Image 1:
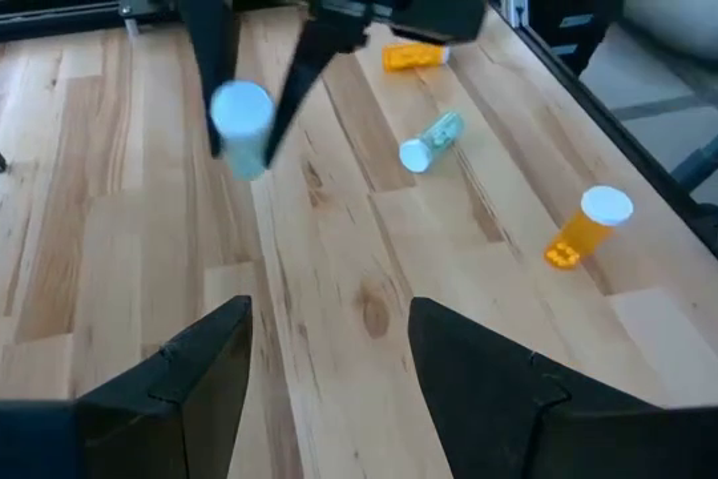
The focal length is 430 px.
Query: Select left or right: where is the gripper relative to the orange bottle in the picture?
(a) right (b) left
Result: (b)
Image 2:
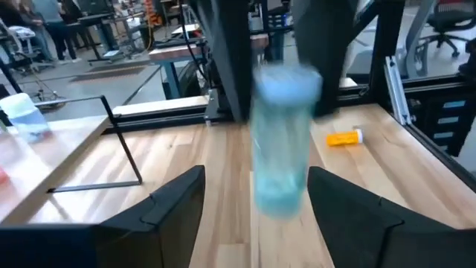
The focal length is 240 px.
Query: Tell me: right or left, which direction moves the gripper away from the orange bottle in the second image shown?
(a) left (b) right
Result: (a)
